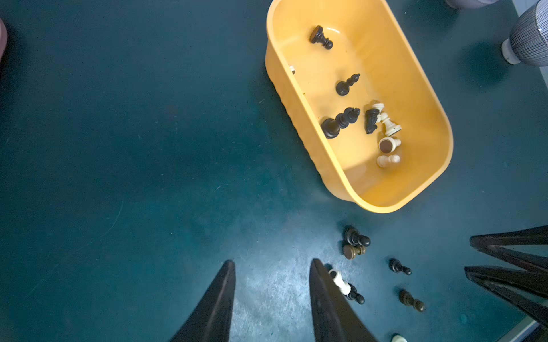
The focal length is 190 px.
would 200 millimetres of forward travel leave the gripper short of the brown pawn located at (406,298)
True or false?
false
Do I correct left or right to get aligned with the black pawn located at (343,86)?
I'd say right.
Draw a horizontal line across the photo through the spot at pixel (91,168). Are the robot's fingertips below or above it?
In the photo, the robot's fingertips are below the spot at pixel (91,168).
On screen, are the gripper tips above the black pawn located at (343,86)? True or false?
False.
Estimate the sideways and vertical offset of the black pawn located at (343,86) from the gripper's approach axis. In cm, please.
It's 9.8 centimetres right and 6.2 centimetres up in the gripper's frame.
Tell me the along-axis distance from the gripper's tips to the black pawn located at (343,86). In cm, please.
About 21.8 centimetres along the axis.
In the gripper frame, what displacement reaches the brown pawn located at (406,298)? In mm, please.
In the tool frame, the offset from the fingertips to the brown pawn located at (406,298) is 174 millimetres right, 166 millimetres down and 86 millimetres forward.
